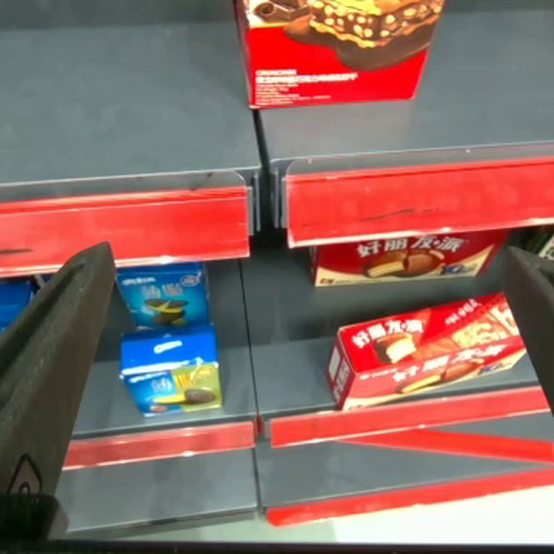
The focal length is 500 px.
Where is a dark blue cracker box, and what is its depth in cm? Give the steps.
Position in the image: (170, 359)
Edges: (122, 376), (217, 365)
Size in pixels = sqrt((217 - 122)^2 + (376 - 365)^2) = 96 px
Real size ≈ 9.9 cm
Depth = focal length * real size / size in pixels = 500 * 9.9 / 96 = 51.6 cm
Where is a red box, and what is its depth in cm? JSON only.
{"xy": [419, 351], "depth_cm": 57.2}
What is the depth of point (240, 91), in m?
0.300
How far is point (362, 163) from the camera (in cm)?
27.5
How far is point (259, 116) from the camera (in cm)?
29.2
